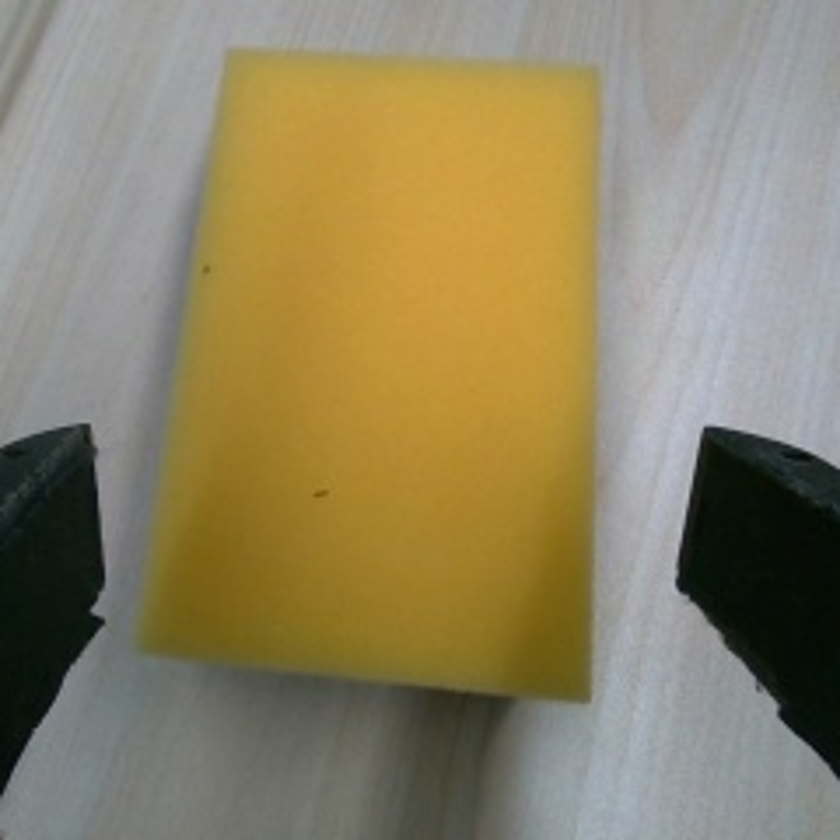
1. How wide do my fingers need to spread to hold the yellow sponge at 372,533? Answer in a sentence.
I'd put it at 2.6in.
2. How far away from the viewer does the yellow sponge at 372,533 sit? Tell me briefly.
4.6in from the camera.
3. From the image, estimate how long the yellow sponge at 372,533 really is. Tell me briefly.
close to 4.2in
